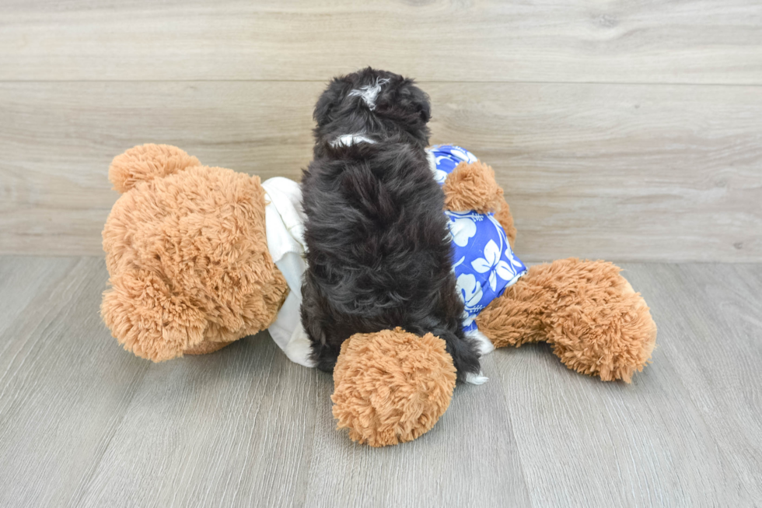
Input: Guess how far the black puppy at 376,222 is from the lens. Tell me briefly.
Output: That's 0.523 metres.
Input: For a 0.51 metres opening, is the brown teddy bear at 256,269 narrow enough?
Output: Yep.
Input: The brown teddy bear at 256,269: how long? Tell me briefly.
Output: 0.481 metres.
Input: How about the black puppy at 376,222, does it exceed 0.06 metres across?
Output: Yep.
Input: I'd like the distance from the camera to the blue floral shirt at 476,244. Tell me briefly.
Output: 0.600 metres.
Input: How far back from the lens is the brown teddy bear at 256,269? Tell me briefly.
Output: The camera is 0.557 metres from the brown teddy bear at 256,269.
